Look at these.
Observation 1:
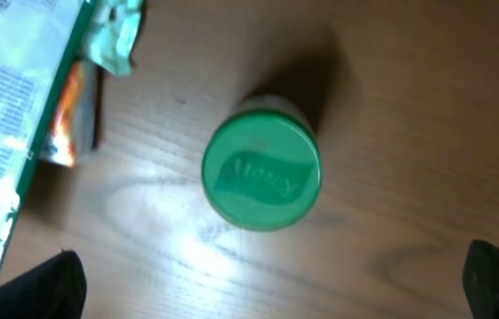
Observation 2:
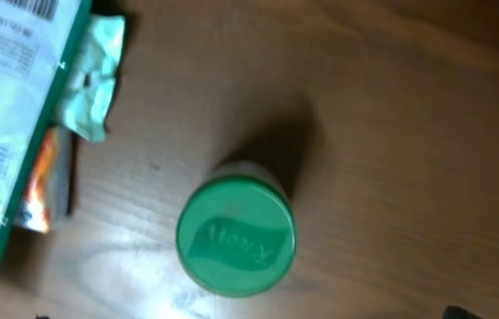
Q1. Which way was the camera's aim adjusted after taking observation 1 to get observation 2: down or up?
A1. up

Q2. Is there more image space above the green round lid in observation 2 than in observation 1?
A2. yes

